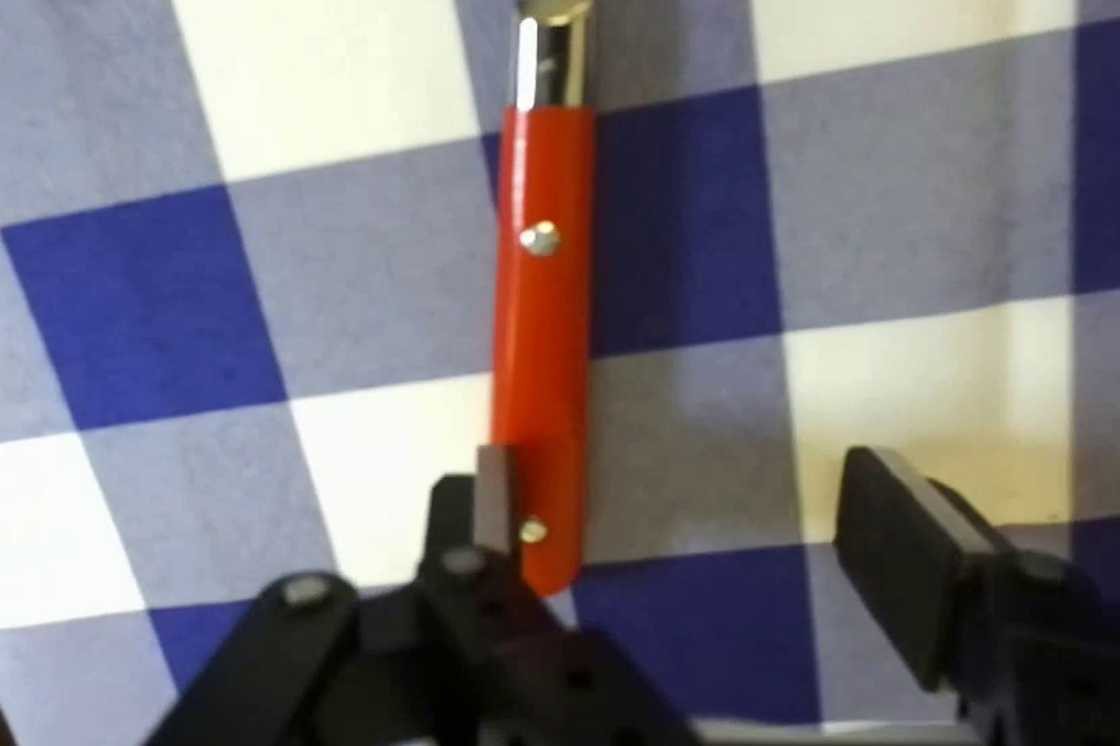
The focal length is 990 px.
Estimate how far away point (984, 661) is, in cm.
12.0
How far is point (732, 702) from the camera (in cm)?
20.2
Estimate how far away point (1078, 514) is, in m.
0.18
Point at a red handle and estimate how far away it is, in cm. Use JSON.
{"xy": [547, 132], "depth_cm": 15.2}
